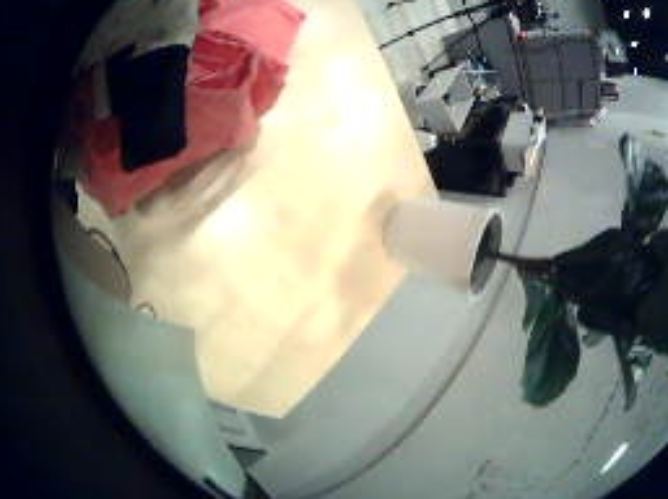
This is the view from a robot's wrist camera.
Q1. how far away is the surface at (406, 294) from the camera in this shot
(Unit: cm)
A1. 92.4 cm

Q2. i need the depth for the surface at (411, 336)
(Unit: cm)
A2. 80.7 cm

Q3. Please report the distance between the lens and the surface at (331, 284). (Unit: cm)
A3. 40.8 cm

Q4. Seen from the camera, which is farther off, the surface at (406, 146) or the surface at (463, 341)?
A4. The surface at (463, 341)

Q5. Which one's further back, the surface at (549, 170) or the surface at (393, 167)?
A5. The surface at (549, 170)

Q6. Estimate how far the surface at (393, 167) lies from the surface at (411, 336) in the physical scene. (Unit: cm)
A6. 73.7 cm

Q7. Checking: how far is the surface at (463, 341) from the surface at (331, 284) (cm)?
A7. 62.8 cm

